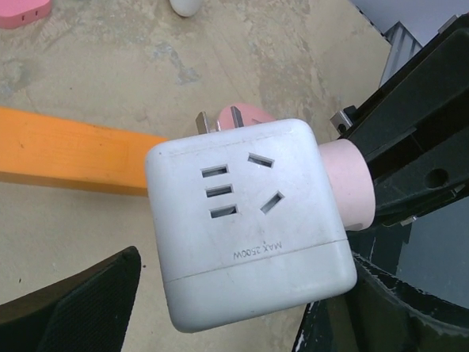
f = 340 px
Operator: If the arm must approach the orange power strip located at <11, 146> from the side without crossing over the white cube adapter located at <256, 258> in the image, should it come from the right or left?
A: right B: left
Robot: B
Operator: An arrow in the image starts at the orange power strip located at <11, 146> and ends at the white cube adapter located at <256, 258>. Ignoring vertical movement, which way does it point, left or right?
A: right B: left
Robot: A
